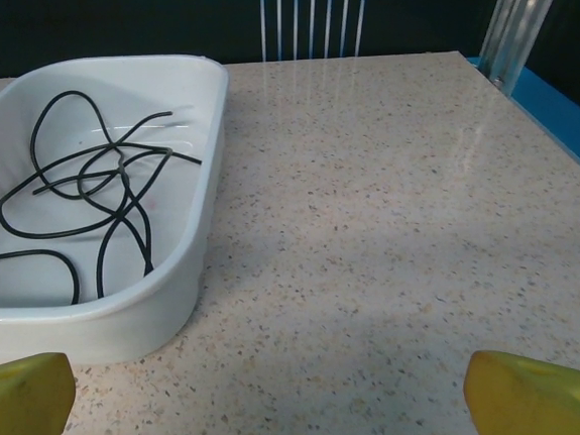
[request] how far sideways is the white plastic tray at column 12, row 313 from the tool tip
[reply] Left: 3.7 inches
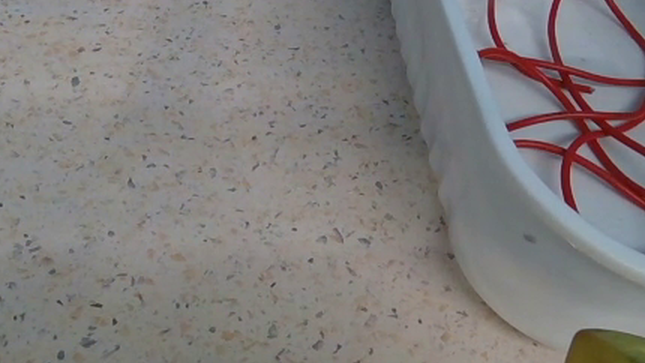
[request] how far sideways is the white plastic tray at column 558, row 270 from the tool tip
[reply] Right: 2.8 inches
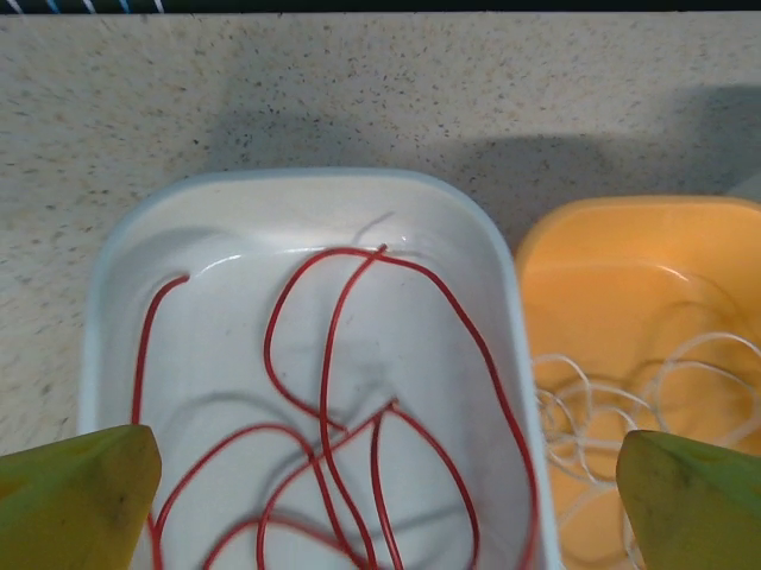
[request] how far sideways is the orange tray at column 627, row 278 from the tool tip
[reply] Right: 5.5 inches
